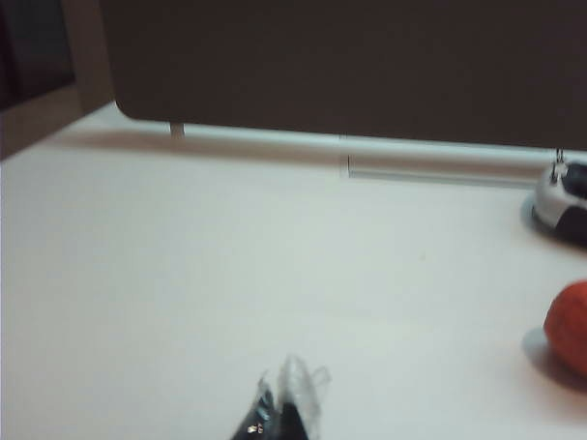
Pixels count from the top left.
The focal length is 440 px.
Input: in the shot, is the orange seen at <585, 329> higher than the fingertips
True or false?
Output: True.
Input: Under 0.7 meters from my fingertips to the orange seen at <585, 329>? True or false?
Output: True.
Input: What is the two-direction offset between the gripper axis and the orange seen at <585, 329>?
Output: 0.199 meters to the right, 0.134 meters down.
